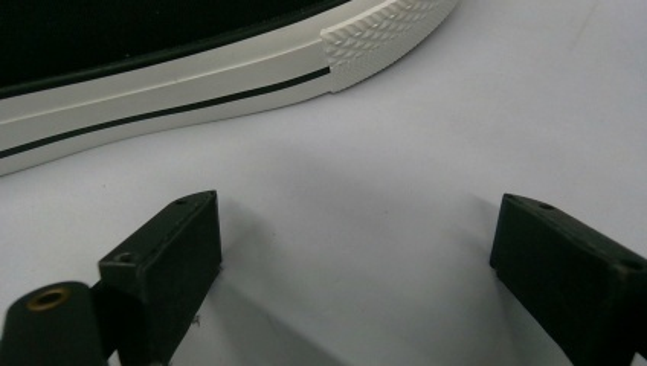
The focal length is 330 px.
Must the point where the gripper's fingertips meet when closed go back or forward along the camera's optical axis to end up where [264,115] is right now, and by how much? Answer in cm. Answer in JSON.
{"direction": "forward", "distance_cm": 3.4}

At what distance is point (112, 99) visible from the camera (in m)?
0.131

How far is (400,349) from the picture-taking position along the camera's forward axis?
10.5cm

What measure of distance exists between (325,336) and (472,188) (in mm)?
76

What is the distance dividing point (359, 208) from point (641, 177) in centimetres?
10.7

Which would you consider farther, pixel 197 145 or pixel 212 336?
pixel 197 145

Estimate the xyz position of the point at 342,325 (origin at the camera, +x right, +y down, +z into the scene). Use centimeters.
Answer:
(0.6, 4.7, 10.8)

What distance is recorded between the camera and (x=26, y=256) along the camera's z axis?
0.129 m

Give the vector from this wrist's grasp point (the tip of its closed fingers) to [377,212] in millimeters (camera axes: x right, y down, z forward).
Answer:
(12, 5, 12)

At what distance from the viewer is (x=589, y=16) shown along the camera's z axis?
0.511ft

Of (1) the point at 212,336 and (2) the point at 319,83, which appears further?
(2) the point at 319,83

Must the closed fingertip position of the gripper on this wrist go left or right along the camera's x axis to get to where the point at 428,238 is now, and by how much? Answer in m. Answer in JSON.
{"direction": "right", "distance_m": 0.029}

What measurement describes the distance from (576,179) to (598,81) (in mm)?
51

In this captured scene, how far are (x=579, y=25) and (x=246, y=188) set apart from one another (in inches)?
6.66

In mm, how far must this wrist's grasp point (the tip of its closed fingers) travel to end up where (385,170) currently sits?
27

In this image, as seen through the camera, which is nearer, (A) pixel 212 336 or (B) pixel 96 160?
(A) pixel 212 336

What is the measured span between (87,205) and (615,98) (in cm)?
22.5

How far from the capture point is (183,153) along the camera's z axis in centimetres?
14.1

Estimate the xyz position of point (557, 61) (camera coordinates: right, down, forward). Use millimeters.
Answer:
(106, -55, 148)

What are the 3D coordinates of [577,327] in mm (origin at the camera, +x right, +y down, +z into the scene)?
(49, 28, 64)

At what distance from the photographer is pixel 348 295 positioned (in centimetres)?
11.2

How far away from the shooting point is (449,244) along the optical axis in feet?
0.387

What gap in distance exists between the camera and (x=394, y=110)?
0.144m

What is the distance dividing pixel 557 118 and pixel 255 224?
13.1 centimetres

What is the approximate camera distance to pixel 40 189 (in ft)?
0.460
